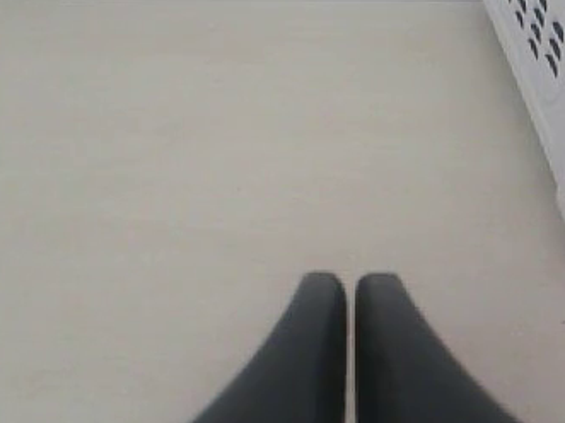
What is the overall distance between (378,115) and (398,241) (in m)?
0.126

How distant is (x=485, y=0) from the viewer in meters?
0.612

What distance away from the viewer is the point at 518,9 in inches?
20.27

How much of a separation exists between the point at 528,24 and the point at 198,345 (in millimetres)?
277

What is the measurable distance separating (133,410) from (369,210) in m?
0.163

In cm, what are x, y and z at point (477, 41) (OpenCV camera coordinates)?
(14.4, -12.6, 60.8)

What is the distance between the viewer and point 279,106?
537 mm

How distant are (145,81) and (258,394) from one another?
0.503 meters

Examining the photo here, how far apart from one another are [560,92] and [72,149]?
10.98 inches

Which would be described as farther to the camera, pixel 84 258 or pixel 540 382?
pixel 84 258

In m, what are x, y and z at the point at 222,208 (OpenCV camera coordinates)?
(-0.032, -0.002, 0.452)

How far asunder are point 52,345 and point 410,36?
358 millimetres

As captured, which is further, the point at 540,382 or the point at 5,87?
the point at 5,87

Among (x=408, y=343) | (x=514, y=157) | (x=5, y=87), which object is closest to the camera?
(x=408, y=343)

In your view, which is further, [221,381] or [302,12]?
[302,12]

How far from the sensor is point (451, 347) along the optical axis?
0.368m

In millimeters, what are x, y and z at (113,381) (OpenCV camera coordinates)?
(-69, 69, 362)

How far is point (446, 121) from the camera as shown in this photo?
517 millimetres

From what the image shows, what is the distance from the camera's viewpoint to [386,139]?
0.503 meters

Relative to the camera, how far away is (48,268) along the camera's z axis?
419 millimetres

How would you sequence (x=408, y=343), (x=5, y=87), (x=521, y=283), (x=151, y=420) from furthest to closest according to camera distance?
(x=5, y=87)
(x=521, y=283)
(x=151, y=420)
(x=408, y=343)

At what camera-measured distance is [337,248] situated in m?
0.424

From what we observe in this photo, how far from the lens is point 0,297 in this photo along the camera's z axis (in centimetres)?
40.4
